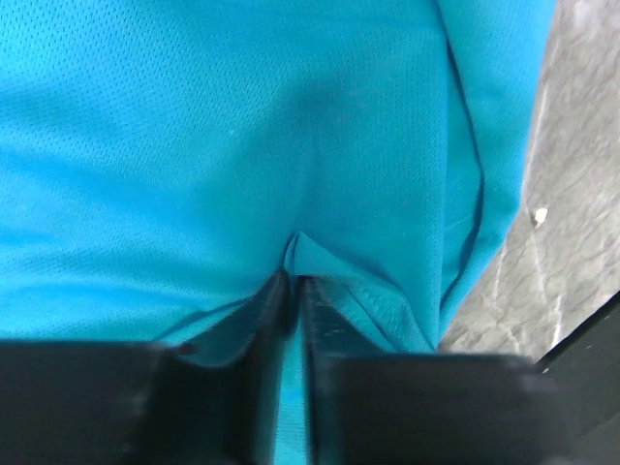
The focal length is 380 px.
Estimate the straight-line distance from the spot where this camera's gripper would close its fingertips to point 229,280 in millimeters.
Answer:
25

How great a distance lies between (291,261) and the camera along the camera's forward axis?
0.15 m

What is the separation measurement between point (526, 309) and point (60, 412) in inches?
8.02

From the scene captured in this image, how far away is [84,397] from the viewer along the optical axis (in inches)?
1.21

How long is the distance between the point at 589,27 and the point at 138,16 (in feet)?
0.53

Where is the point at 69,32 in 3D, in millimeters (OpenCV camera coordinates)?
(-71, -60, 111)

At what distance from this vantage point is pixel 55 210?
12.7cm

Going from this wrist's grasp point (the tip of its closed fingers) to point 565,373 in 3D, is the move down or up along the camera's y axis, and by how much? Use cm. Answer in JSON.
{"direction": "down", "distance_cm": 5.9}

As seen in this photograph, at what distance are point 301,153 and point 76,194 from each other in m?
0.08

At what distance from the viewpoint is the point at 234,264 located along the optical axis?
0.15 meters

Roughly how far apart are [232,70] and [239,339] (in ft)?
0.29

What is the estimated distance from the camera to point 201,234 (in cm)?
14.0

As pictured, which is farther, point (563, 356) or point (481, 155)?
point (563, 356)

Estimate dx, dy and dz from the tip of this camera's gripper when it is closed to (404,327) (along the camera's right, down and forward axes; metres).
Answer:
(0.046, 0.021, 0.010)

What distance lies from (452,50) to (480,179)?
5.2cm

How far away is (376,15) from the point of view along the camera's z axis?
12.4 centimetres

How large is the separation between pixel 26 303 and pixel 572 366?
263 mm

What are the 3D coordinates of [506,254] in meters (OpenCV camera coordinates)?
(0.090, 0.009, 0.172)

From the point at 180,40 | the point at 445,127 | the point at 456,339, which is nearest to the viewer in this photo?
the point at 180,40

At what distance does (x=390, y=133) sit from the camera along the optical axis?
0.14m

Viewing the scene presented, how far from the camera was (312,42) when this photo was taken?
125mm

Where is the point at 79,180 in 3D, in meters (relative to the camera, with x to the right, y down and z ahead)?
(-0.076, -0.018, 0.125)

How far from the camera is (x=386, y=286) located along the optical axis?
0.507ft

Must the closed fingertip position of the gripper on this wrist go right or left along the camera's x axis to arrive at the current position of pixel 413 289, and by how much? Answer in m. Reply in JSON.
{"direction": "right", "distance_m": 0.049}

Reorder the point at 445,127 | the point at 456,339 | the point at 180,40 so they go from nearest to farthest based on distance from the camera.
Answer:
the point at 180,40 → the point at 445,127 → the point at 456,339

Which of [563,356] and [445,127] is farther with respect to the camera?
[563,356]

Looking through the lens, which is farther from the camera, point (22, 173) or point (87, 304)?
point (87, 304)
